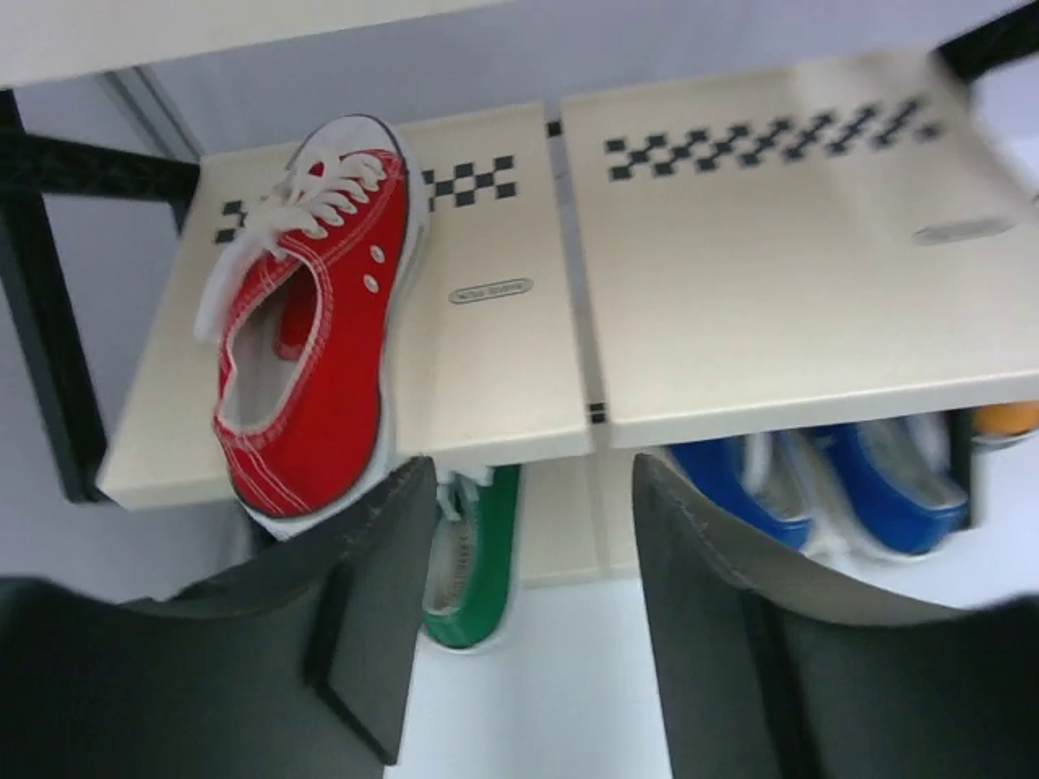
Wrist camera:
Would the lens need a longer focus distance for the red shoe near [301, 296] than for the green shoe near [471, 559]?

no

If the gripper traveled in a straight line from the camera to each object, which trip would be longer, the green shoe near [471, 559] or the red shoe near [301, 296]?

the green shoe

